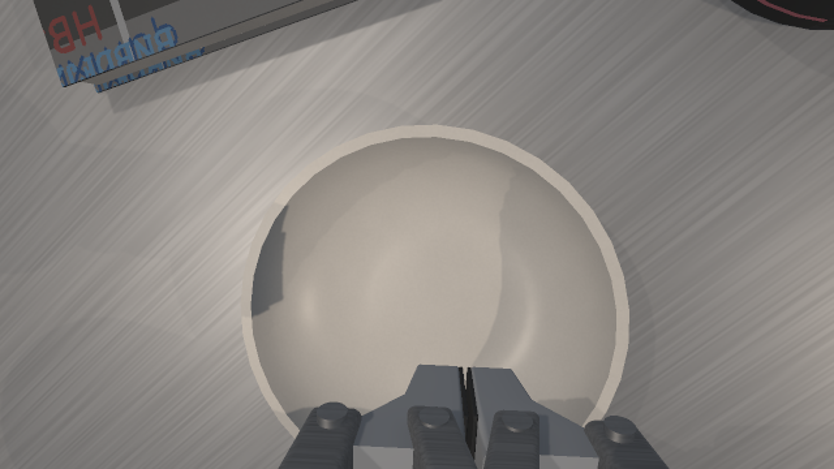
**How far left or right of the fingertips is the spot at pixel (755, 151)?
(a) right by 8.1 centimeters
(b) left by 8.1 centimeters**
(a) right by 8.1 centimeters

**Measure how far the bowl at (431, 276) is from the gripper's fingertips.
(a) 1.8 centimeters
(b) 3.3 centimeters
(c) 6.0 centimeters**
(c) 6.0 centimeters

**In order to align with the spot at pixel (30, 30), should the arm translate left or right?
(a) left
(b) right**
(a) left

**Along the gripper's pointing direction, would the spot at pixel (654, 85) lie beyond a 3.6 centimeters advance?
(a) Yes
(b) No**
(a) Yes

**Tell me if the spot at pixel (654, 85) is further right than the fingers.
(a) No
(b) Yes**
(b) Yes

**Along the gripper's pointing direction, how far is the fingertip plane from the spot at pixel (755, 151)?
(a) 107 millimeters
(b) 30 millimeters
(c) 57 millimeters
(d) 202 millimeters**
(c) 57 millimeters

